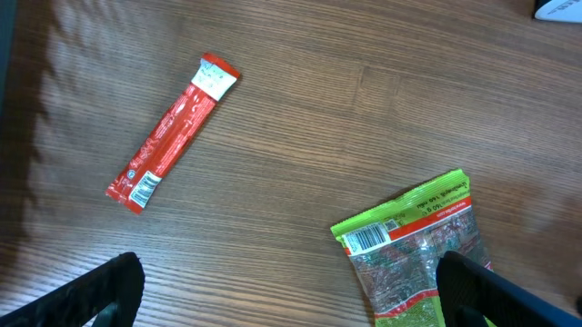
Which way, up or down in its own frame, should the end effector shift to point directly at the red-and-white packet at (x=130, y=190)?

Go down.

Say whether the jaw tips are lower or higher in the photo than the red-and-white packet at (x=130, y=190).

In the photo, the jaw tips appear lower than the red-and-white packet at (x=130, y=190).

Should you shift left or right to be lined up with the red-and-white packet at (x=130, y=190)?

I'm going with left.

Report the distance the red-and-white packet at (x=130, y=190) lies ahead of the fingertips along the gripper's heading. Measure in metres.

0.146 metres from the fingertips.

